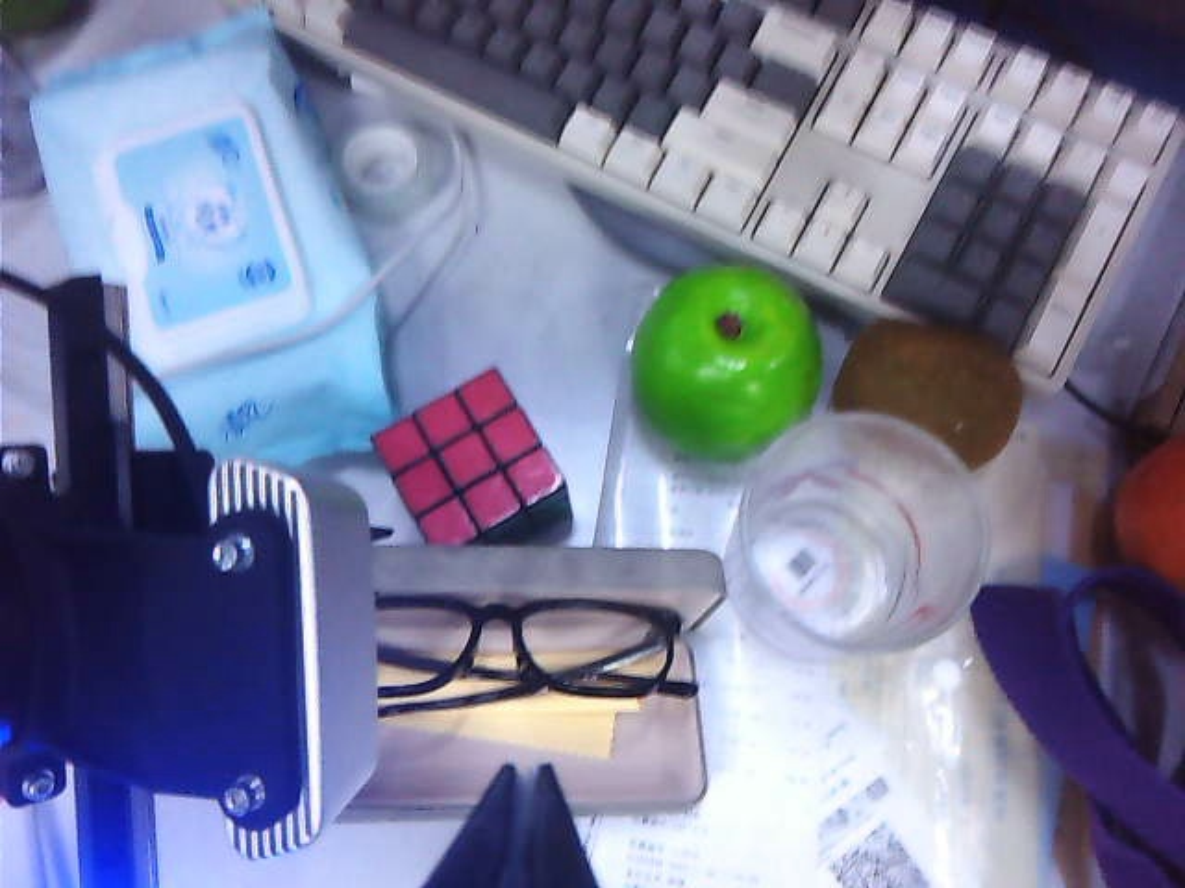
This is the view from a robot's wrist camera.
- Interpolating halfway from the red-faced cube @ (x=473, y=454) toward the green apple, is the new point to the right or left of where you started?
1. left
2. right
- 2. right
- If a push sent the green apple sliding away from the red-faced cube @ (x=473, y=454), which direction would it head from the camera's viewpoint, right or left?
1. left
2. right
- 2. right
